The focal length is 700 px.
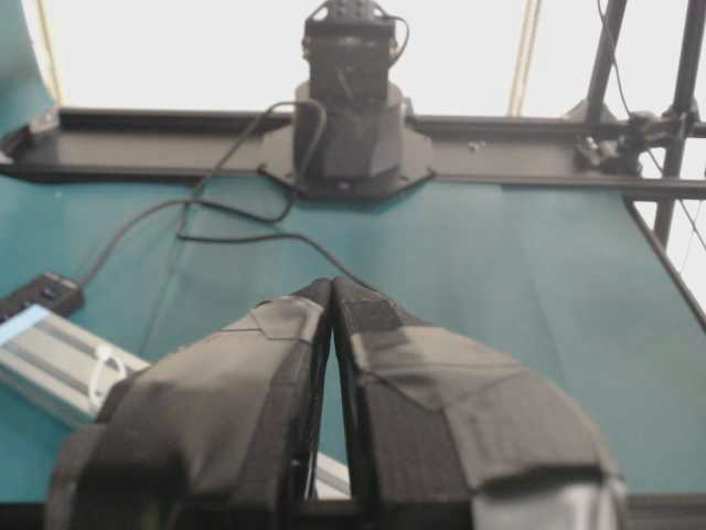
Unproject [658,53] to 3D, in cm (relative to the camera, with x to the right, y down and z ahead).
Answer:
(44.5, -28.9, 97.7)

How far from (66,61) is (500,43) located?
0.902m

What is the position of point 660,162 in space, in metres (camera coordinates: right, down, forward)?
(0.405, -0.124, 0.886)

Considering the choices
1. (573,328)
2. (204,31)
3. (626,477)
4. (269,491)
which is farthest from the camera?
(204,31)

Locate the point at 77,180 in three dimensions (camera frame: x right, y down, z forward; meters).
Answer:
(-0.300, -0.092, 0.802)

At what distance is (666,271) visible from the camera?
670mm

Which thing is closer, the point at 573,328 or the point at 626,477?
the point at 626,477

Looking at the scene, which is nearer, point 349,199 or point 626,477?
point 626,477

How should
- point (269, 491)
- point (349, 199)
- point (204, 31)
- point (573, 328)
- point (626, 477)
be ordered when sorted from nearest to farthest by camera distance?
1. point (269, 491)
2. point (626, 477)
3. point (573, 328)
4. point (349, 199)
5. point (204, 31)

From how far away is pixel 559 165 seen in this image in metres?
0.871

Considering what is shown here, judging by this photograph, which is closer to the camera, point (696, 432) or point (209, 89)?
point (696, 432)

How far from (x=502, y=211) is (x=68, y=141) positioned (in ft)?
1.769

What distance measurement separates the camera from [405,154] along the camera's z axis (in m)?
0.837

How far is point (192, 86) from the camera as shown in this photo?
4.805 feet

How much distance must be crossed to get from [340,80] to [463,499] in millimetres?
693

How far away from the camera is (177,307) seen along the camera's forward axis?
0.601 meters

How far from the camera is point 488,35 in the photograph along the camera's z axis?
144.9 cm

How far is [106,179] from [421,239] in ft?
1.213

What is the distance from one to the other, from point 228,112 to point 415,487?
885mm

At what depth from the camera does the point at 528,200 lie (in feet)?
2.577

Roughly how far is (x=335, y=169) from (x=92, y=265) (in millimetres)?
274

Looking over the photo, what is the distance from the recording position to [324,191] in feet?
2.488

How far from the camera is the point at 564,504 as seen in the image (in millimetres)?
75
